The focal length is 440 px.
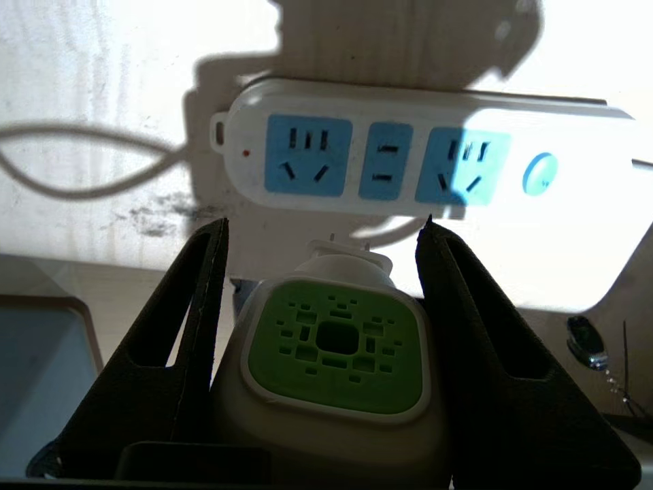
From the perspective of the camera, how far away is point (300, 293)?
0.317 feet

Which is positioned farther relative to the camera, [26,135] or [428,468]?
[26,135]

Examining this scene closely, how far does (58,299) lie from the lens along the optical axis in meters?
1.163

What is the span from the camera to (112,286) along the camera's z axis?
116.9 centimetres

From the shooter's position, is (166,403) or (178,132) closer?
(166,403)

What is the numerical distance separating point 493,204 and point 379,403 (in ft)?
0.497

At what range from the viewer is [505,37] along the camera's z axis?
0.200 meters

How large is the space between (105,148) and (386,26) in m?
0.144

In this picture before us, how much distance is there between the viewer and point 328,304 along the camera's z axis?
0.312ft

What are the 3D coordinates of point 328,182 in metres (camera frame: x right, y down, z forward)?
(0.000, -0.028, 0.196)

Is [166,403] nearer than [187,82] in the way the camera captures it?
Yes

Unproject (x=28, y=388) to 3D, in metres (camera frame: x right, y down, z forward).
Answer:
(-0.702, 0.338, 0.961)

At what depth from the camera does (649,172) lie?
231mm

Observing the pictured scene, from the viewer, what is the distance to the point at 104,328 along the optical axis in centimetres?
122.6

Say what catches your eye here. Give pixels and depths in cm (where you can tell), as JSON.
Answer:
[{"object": "plug pins", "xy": [348, 239]}, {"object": "strip", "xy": [426, 163], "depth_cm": 19.5}]

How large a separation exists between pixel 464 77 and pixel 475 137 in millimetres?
35

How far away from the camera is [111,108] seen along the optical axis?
0.200 m

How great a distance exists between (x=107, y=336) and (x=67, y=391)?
0.214 metres
